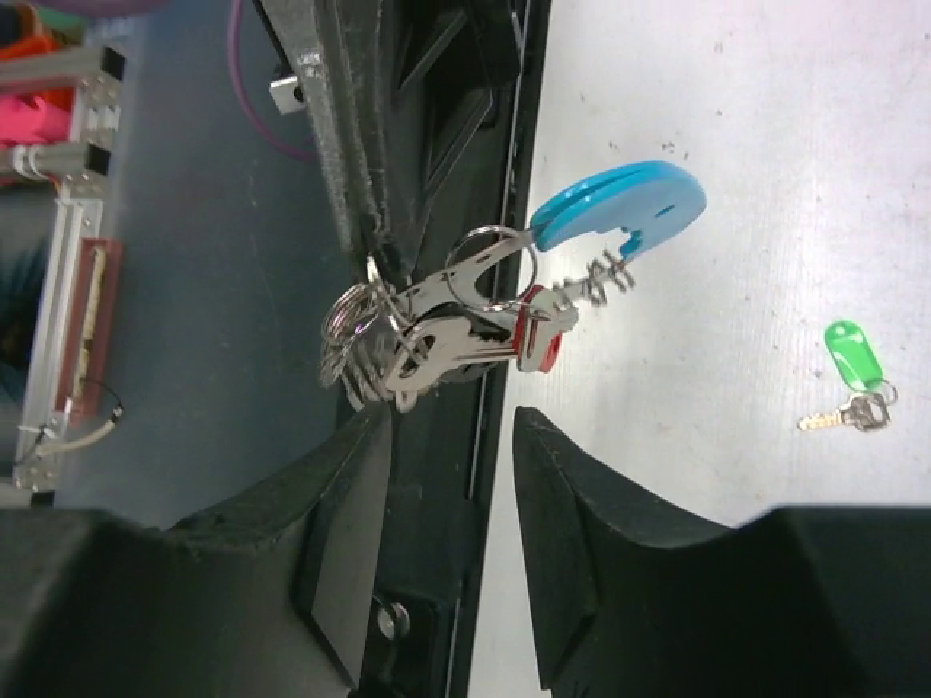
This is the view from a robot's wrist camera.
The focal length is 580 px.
Laterally, the green tag lies away from the gripper tips by twenty-seven centimetres to the right.
Looking down the gripper's axis, the fingertips are behind the green tag by sixteen centimetres.
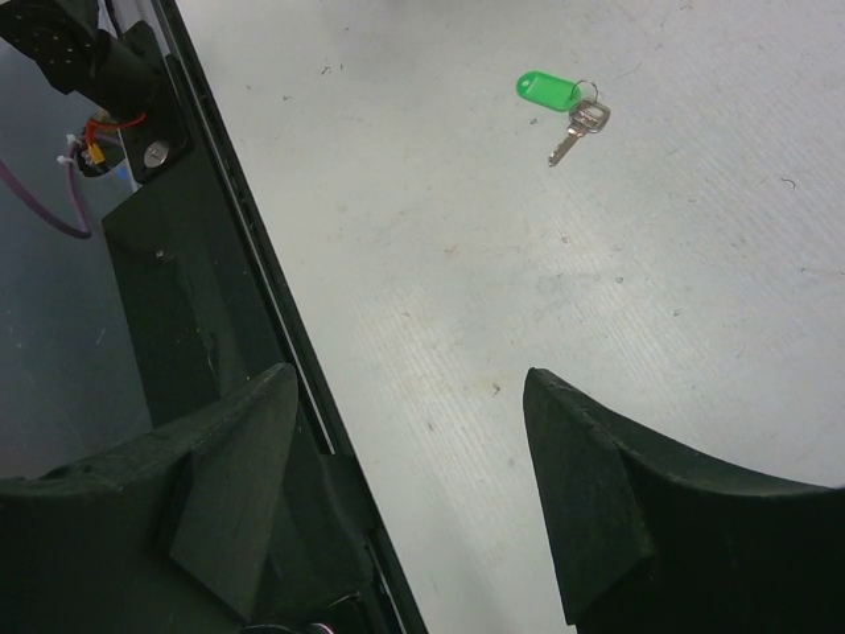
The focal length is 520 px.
Laterally, the green-tagged key lies away from the gripper tips by nine centimetres to the right.
Looking down the gripper's axis, the fingertips are behind the green-tagged key by twenty-eight centimetres.
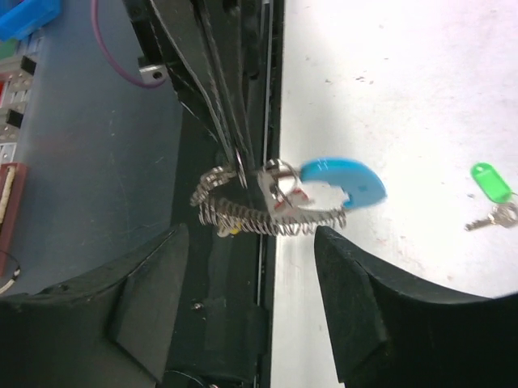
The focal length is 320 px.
Laterally, the silver key lies away from the gripper tips by twenty-seven centimetres to the right.
Looking down the gripper's axis, the fingertips are behind the blue tag by four centimetres.
